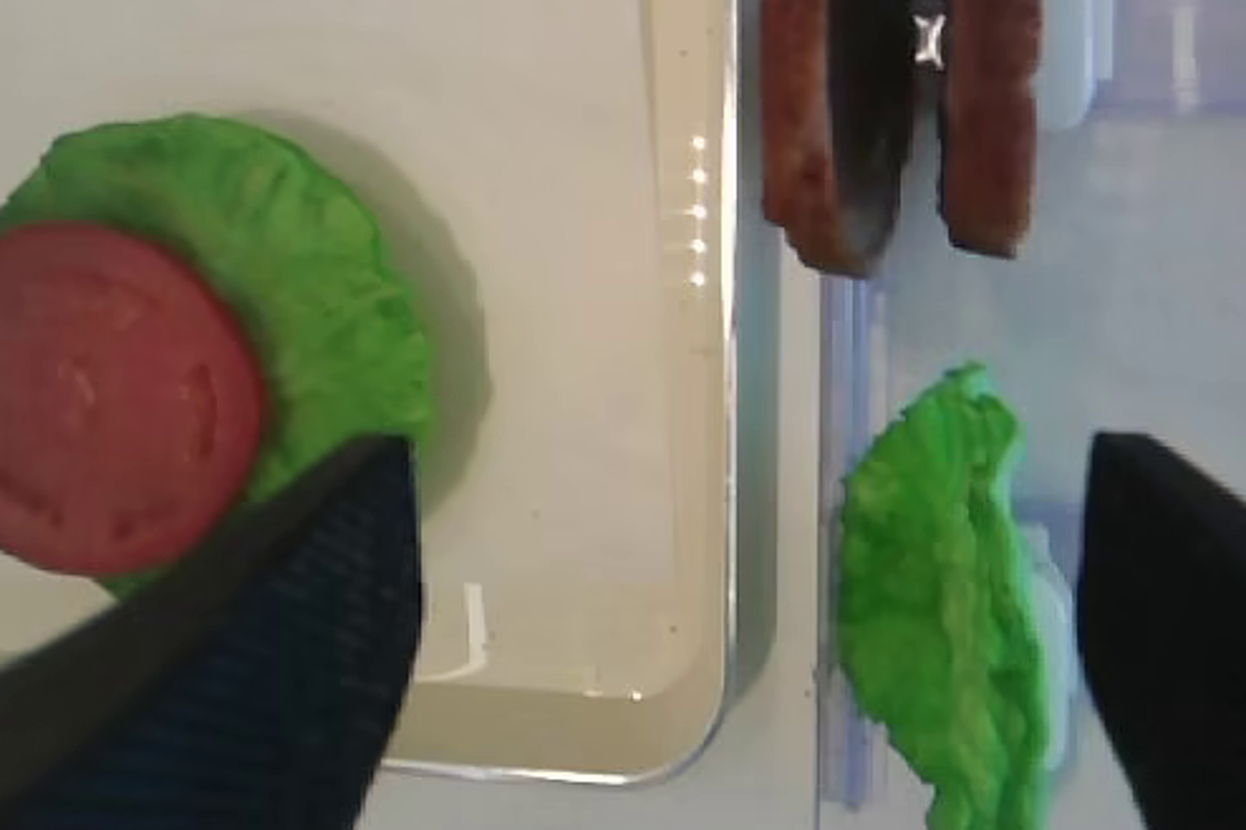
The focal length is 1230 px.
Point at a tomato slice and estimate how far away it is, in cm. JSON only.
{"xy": [102, 407], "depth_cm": 28.7}
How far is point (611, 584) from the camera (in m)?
0.308
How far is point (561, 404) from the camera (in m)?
0.305
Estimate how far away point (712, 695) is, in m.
0.298
